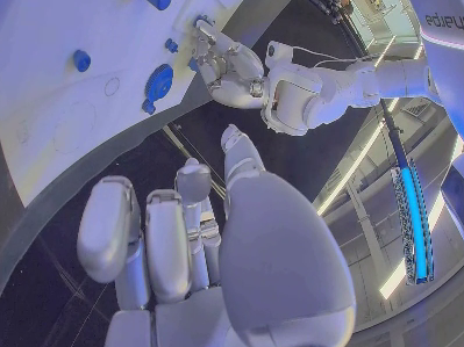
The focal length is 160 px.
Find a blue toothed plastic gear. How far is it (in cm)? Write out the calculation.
Position in the image: (159, 82)
Opposite edges: (145, 111), (168, 65)
Apparent size = √((168 - 145)² + (111 - 65)²) = 51 px
Physical size ≈ 7.7 cm
Distance from the camera = focal length · physical size / apparent size = 160 · 7.7 / 51 = 24.2 cm
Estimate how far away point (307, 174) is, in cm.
125.6
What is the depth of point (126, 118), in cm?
21.9
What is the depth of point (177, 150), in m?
0.89
